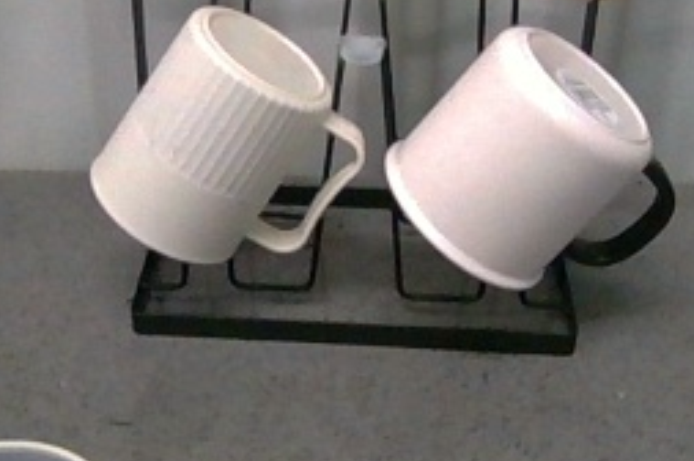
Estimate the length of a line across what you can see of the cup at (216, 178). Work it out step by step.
True size ~ 11.7 cm
Endpoints: (167, 253), (301, 52)
Size in pixels = sqrt((301 - 167)**2 + (253 - 52)**2) = 242 px
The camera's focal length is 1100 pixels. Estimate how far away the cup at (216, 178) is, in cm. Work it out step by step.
Distance = focal length * true size / size in pixels = 1100 * 11.7 / 242 = 53.2 cm
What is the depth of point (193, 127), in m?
0.49
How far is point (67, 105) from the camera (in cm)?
69.6
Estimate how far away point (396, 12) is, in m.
0.61
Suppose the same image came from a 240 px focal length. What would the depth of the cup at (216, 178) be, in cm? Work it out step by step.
Distance = focal length * true size / size in pixels = 240 * 11.7 / 242 = 11.6 cm
